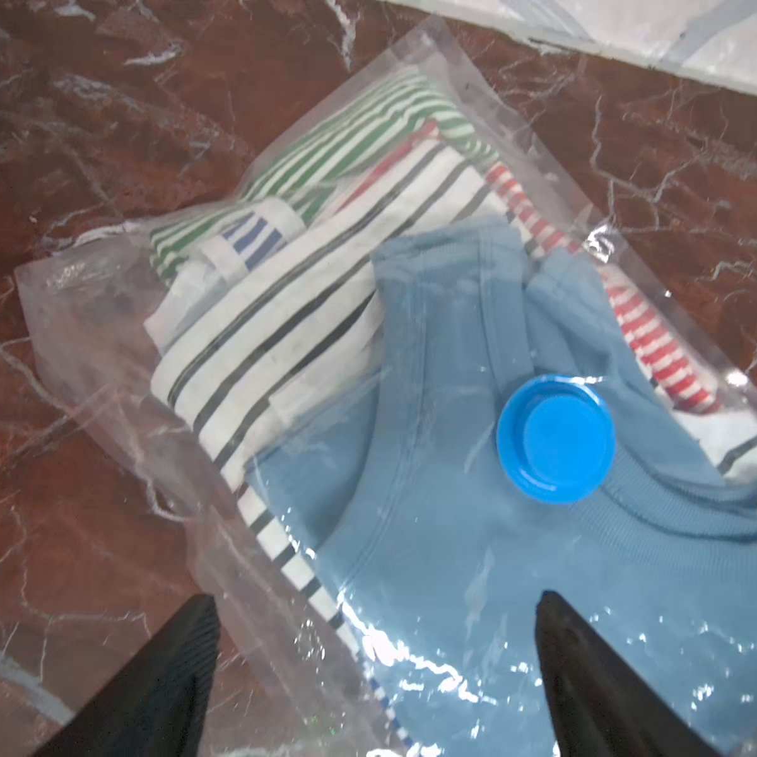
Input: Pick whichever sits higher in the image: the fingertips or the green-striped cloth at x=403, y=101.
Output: The green-striped cloth at x=403, y=101
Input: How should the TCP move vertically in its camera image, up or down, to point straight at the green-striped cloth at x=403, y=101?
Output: Up
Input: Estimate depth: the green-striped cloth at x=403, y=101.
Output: 249 millimetres
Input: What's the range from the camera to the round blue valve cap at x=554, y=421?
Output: 182 millimetres
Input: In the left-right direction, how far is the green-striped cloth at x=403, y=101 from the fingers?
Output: Right by 18 millimetres
